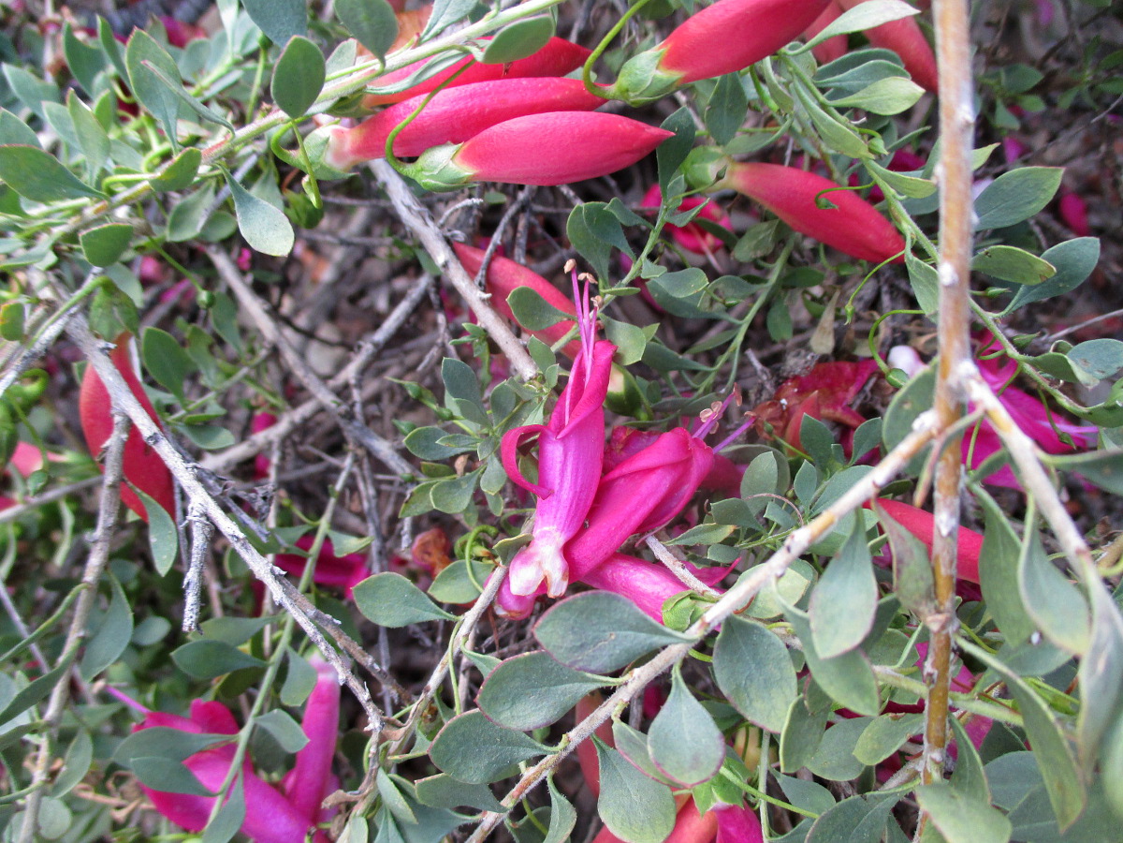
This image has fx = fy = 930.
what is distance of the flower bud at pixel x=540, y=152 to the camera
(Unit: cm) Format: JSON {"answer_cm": 12.7}
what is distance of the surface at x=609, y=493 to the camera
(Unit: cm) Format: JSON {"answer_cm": 13.1}
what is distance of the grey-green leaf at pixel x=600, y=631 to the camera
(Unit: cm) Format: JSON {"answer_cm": 10.2}
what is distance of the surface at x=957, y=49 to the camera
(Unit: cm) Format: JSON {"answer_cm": 9.0}
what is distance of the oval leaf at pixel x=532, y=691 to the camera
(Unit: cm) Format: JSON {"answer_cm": 11.1}
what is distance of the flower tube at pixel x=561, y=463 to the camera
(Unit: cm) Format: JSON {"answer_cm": 12.7}
